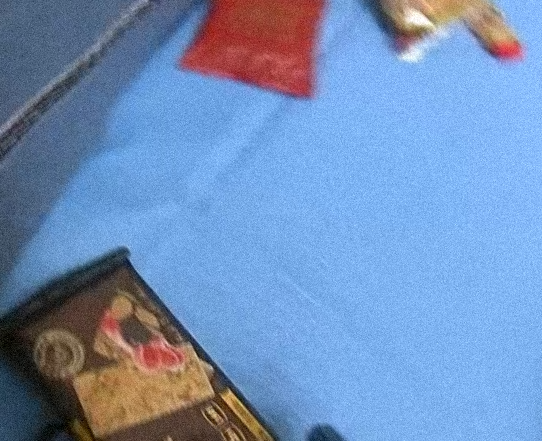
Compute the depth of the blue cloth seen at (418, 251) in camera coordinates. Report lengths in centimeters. 23.8
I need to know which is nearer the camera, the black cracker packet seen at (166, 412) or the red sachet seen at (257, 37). black cracker packet
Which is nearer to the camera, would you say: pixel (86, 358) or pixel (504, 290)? pixel (86, 358)
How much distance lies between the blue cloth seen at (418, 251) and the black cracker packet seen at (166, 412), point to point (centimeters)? 13.2
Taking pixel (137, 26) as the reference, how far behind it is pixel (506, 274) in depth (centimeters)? 4.2
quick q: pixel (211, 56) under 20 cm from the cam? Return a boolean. false
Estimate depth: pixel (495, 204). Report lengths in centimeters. 26.9
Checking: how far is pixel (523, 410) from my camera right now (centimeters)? 21.8
